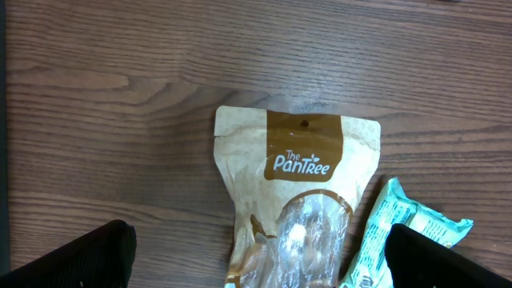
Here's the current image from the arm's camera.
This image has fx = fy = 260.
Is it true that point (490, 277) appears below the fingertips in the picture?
Yes.

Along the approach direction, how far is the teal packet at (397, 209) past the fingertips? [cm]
11.2cm.

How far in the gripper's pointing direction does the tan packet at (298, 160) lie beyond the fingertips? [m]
0.120m.

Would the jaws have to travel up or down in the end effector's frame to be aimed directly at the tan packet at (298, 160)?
Down.

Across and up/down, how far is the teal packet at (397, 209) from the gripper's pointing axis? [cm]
Right: 12.6cm, then down: 8.2cm.

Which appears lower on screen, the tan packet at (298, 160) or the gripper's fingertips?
The gripper's fingertips.

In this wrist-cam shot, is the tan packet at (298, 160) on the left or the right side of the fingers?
Right.

